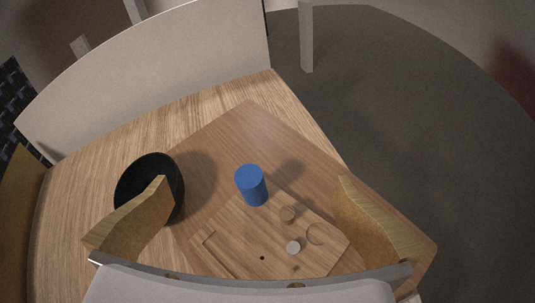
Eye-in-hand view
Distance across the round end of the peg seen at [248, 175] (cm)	3.8
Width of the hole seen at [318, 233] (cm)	3.4
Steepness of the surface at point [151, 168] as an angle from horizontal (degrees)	70
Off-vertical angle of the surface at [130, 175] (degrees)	8
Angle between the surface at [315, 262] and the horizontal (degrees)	0
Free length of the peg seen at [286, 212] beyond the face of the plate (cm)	2.5
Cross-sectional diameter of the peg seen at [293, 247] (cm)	1.9
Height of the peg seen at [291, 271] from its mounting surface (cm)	1.0
